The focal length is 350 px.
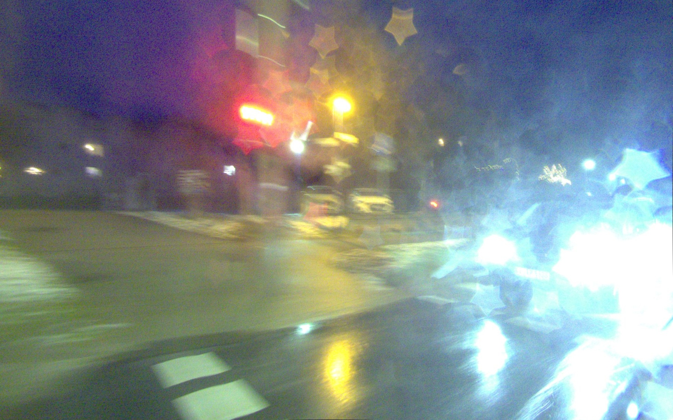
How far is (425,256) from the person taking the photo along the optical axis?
823cm

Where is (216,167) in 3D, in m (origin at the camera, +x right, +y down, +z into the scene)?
(-4.97, -1.61, 14.94)

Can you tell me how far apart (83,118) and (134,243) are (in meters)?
45.6

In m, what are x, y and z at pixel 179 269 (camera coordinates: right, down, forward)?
(-2.98, 1.19, 6.81)

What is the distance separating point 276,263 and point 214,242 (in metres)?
3.23

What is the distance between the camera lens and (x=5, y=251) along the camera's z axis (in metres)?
7.44

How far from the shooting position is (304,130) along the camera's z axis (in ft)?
19.0

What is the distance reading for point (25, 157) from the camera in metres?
37.9

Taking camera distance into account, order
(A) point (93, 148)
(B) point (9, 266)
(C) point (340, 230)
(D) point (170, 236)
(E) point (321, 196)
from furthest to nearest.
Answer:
(A) point (93, 148) → (E) point (321, 196) → (C) point (340, 230) → (D) point (170, 236) → (B) point (9, 266)

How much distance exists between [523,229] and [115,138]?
5031cm

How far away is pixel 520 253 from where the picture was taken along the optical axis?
5.31 meters

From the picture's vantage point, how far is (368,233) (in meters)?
14.0

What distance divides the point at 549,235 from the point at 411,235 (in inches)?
373

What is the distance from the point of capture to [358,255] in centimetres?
860

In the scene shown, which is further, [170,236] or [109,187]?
[109,187]

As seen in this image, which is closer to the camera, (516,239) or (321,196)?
(516,239)

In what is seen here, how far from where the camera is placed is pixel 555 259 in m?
4.97

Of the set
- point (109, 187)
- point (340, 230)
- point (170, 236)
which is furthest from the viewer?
point (109, 187)

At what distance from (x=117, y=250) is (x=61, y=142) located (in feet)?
139

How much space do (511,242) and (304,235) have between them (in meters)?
7.83

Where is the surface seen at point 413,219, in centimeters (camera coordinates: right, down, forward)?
(352, 55, 1511)

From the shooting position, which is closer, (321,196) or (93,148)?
(321,196)

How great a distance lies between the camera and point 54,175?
1571 inches
